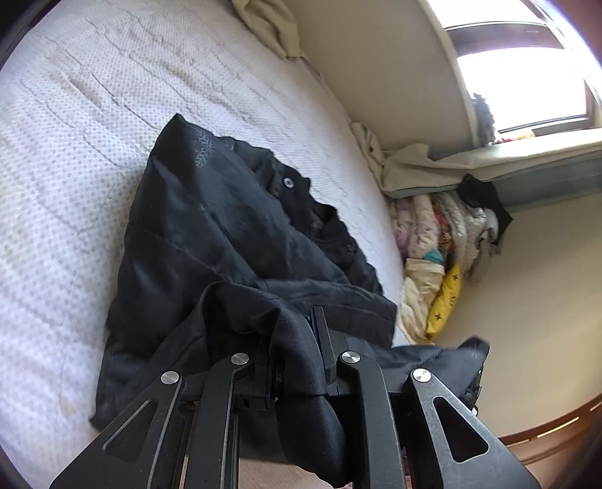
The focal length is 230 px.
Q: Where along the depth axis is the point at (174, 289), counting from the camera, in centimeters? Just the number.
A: 12.6
